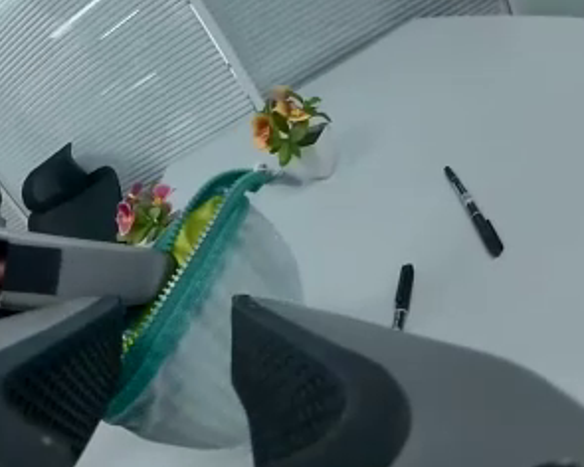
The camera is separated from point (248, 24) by 779 millimetres.
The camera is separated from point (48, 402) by 62 millimetres.
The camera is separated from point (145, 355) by 97 millimetres.
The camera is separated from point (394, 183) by 407 millimetres.
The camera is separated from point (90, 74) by 718 millimetres.
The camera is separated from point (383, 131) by 506 millimetres.
